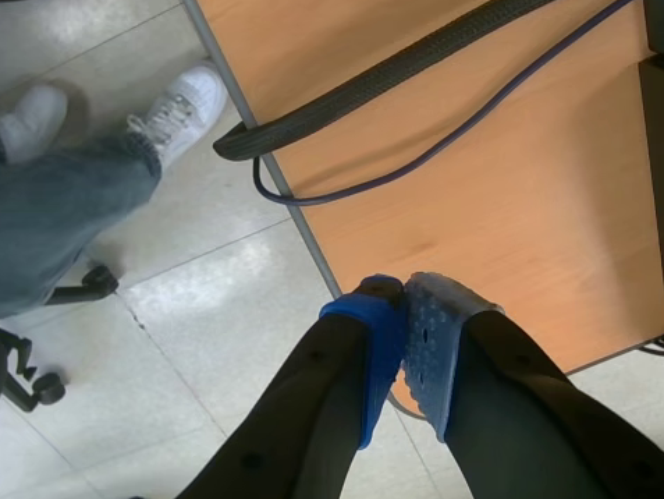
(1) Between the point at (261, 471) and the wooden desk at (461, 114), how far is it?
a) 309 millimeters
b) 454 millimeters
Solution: a) 309 millimeters
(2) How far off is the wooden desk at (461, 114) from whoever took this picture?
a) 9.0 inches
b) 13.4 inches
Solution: b) 13.4 inches
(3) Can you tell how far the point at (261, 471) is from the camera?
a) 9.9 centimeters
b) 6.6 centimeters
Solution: b) 6.6 centimeters
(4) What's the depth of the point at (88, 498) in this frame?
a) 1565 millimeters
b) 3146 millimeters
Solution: a) 1565 millimeters
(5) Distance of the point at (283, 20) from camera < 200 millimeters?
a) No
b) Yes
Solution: a) No
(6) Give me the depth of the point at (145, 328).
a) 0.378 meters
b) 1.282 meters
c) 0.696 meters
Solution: b) 1.282 meters
